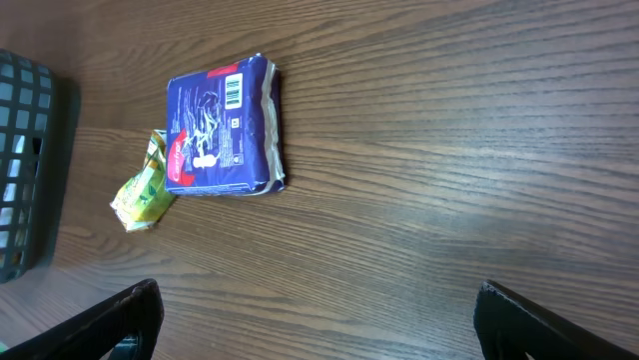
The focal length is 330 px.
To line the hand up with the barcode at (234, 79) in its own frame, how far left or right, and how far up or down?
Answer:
Left 79 millimetres, up 30 millimetres.
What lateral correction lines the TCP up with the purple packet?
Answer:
Left 90 millimetres.
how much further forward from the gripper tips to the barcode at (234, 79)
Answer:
243 millimetres.
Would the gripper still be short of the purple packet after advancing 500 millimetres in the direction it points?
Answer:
No.
